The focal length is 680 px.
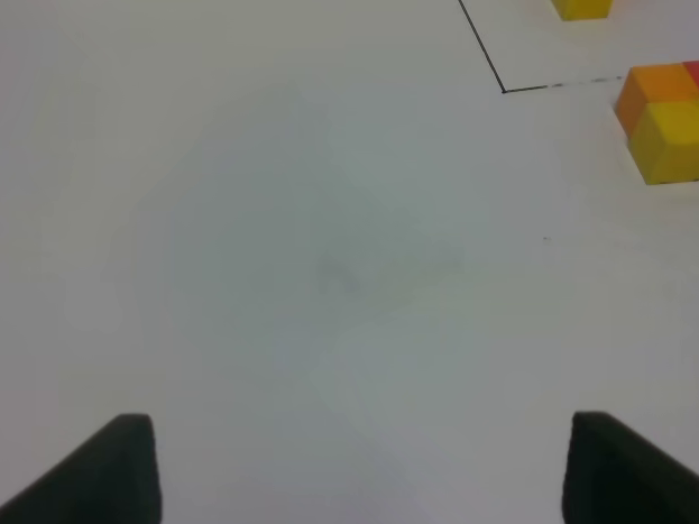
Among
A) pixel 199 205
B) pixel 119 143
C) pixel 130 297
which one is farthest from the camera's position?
pixel 119 143

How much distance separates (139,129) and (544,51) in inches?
12.90

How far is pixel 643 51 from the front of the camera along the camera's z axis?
0.557 meters

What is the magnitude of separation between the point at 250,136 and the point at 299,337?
0.582ft

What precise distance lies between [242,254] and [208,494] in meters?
0.155

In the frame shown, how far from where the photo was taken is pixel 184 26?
0.589 m

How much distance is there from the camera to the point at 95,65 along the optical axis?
0.560m

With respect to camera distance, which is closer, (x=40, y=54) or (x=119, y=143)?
(x=119, y=143)

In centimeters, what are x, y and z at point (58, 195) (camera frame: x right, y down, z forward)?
(-20.2, -4.6, 47.7)

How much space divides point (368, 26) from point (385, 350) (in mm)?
312

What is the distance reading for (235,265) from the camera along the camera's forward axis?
43.9cm

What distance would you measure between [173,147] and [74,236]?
98 millimetres

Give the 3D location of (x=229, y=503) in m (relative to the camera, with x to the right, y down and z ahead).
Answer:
(-0.061, 0.123, 0.350)

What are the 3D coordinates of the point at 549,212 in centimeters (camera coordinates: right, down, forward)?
(13.4, -3.3, 46.0)

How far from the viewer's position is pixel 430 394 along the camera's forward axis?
0.384 meters

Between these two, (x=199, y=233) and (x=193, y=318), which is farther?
(x=199, y=233)

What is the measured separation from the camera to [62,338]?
1.340 ft

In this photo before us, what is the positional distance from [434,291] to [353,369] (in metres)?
0.074

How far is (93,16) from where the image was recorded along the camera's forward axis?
599 mm

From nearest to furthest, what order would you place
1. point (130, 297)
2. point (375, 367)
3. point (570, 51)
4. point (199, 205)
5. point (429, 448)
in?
point (429, 448), point (375, 367), point (130, 297), point (199, 205), point (570, 51)

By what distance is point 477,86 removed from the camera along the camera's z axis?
0.536 metres

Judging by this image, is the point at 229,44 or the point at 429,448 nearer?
the point at 429,448

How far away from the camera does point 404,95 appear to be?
0.531 metres
